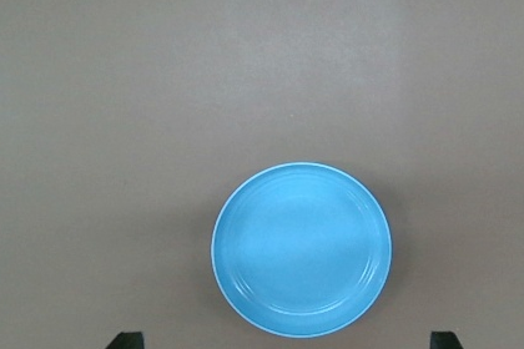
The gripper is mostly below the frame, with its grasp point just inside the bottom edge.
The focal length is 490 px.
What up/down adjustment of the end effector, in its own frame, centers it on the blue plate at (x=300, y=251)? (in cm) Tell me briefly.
Shift 7.5 cm down.

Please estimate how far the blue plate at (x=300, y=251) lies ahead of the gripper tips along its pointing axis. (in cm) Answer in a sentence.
The remaining forward travel before the fingers are even with the blue plate at (x=300, y=251) is 38.0 cm.

